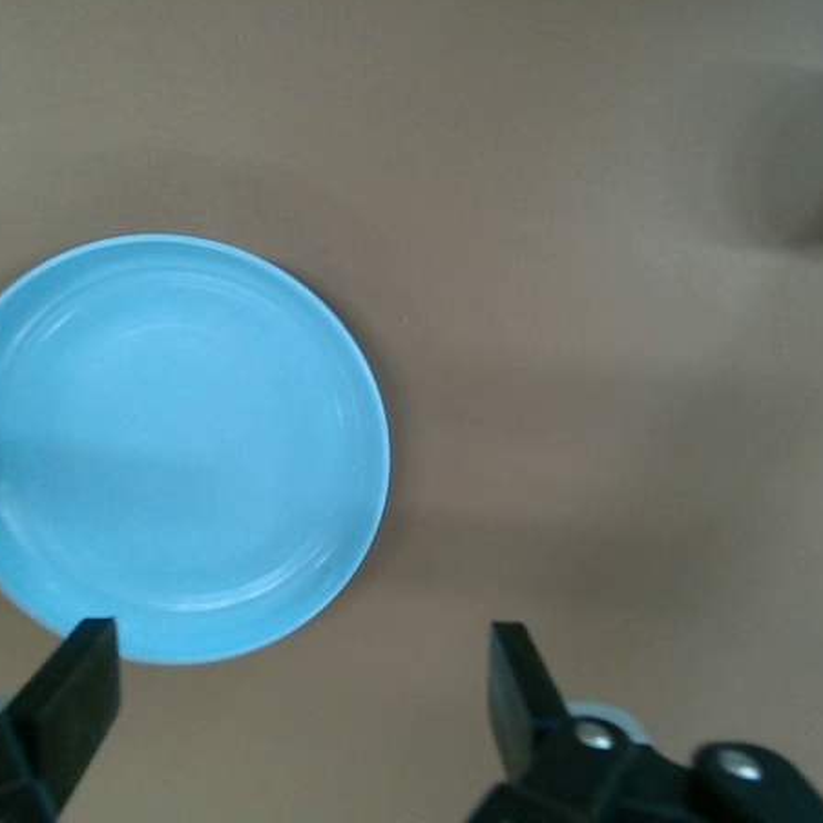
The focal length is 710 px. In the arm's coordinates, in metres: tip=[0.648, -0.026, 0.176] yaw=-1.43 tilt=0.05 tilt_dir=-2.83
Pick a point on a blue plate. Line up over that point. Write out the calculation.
Blue plate: pixel (163, 431)
Where the gripper would land: (326, 457)
Error right in the image: about -0.076 m
Error up in the image: about 0.012 m
Image right, in the arm's axes = (cos(yaw), sin(yaw)) = (cos(-1.43), sin(-1.43)) = (0.140, -0.990)
Image up, in the arm's axes = (-sin(yaw), cos(yaw)) = (0.990, 0.140)
Move = error right * image right + error up * image up = -0.076 * (0.140, -0.990) + 0.012 * (0.990, 0.140) = (0.001, 0.077) m
Target = tip + move = (0.648, -0.026) + (0.001, 0.077) = (0.649, 0.051) m
Distance to move = sqrt(0.001^2 + 0.077^2) = 0.077 m
Lined up before moving (within 0.02 m)? 0.077 >= 0.02, so no
